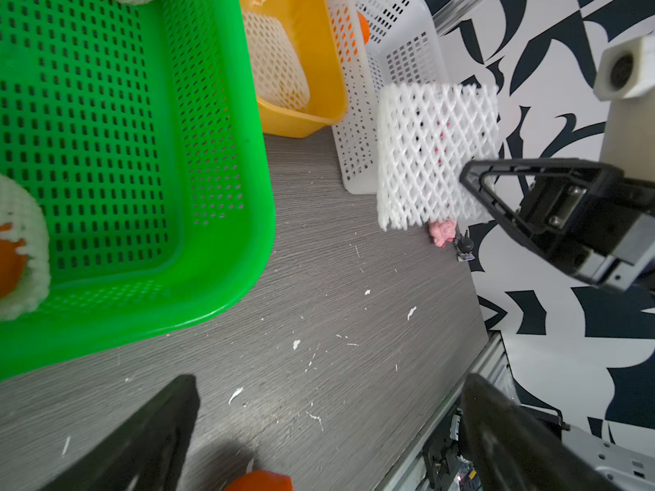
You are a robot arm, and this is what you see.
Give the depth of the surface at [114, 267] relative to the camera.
20.3cm
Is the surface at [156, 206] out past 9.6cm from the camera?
yep
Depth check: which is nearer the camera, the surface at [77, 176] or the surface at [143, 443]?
the surface at [143, 443]
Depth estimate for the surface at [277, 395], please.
27.8cm
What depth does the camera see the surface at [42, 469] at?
16.7cm
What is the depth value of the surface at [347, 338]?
35.6cm
